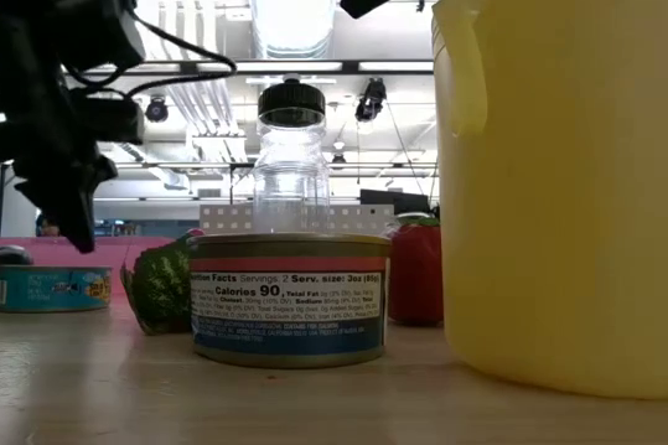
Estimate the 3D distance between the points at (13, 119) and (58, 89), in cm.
7.8
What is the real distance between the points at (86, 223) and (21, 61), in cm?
14.3
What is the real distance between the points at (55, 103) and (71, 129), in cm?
3.0
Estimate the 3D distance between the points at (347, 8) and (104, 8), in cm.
20.0
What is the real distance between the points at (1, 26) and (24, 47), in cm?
2.3
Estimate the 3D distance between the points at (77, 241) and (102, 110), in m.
0.116
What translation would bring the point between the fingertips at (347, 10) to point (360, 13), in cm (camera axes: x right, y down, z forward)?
1.2, 0.0, 0.3
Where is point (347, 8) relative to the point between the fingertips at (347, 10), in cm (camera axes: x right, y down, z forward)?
-0.2, 0.4, -1.2
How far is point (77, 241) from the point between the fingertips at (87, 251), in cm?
1.4
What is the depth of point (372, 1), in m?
0.353
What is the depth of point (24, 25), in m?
0.339
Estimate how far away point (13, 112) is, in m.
0.335
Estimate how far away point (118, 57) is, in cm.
35.9
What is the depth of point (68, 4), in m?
0.331
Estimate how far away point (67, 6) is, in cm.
33.0
